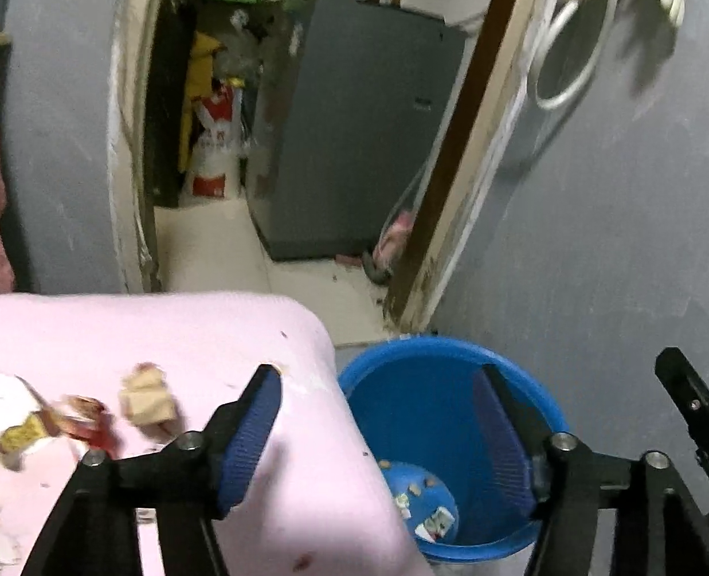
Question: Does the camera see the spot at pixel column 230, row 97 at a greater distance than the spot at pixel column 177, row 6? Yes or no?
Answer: yes

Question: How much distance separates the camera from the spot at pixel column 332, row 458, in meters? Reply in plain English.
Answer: The range from the camera to the spot at pixel column 332, row 458 is 0.181m.

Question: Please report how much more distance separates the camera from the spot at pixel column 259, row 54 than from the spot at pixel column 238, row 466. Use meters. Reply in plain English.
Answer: The depth gap between the spot at pixel column 238, row 466 and the farther spot at pixel column 259, row 54 is 1.101m.

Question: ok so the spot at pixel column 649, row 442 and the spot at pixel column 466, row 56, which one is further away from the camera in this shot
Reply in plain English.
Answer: Of the spot at pixel column 649, row 442 and the spot at pixel column 466, row 56, the one sitting further away is the spot at pixel column 466, row 56.

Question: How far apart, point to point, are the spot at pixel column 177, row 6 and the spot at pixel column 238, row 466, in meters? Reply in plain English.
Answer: From the spot at pixel column 177, row 6 to the spot at pixel column 238, row 466 it is 1.376m.

